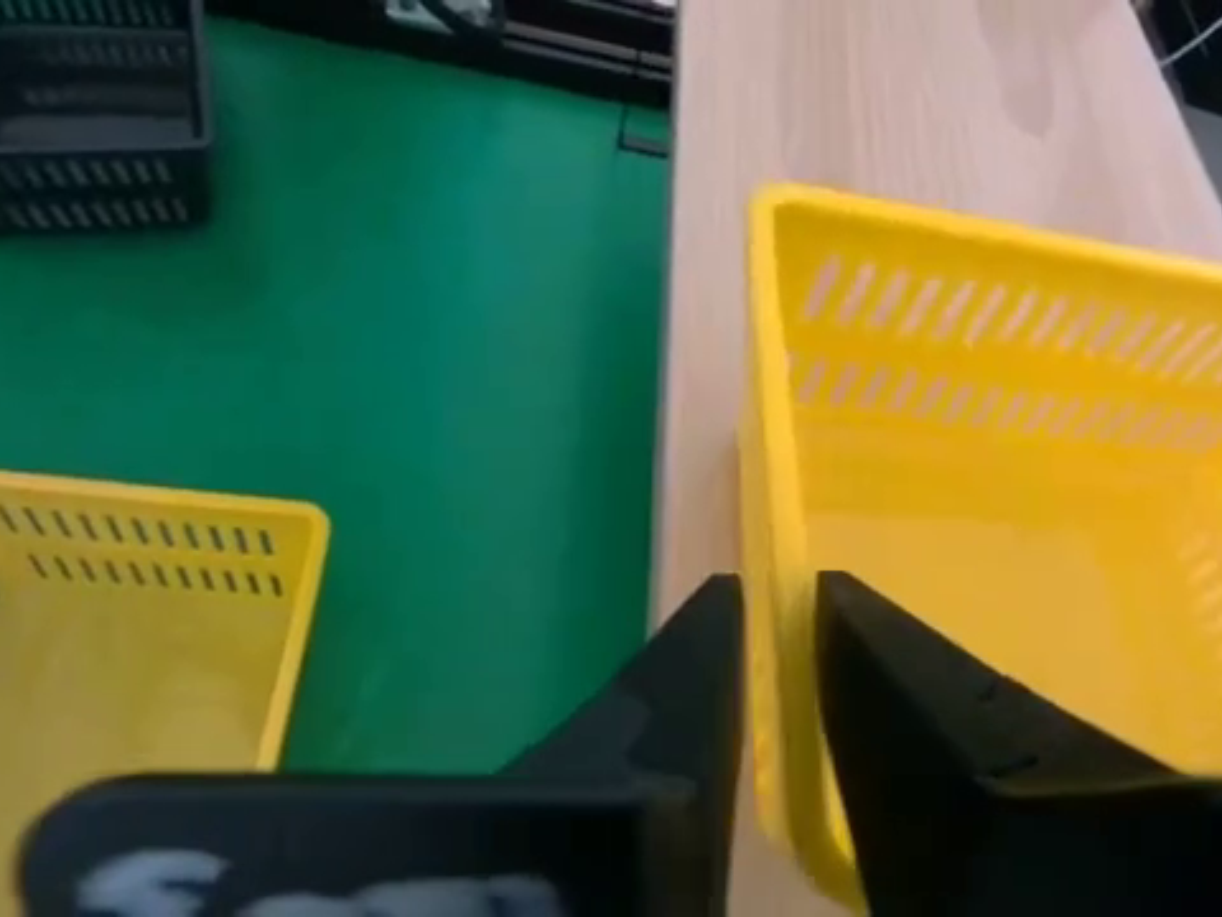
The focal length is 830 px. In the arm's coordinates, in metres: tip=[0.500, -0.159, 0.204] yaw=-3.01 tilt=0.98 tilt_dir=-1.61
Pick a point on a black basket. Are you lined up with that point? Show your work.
Black basket: pixel (44, 110)
Where the gripper would land, going straight down: (776, 602)
Gap right in the image: about -0.256 m
Gap up in the image: about 0.275 m
Image right, in the arm's axes = (cos(yaw), sin(yaw)) = (cos(-3.01), sin(-3.01)) = (-0.991, -0.131)
Image up, in the arm's axes = (-sin(yaw), cos(yaw)) = (0.131, -0.991)
Move = gap right * image right + gap up * image up = -0.256 * (-0.991, -0.131) + 0.275 * (0.131, -0.991) = (0.290, -0.239) m
Goal = tip + move = (0.500, -0.159) + (0.290, -0.239) = (0.790, -0.398) m
Length of the move = sqrt(0.290^2 + (-0.239)^2) = 0.376 m
Lined up (within 0.02 m)? 0.376 >= 0.02, so no
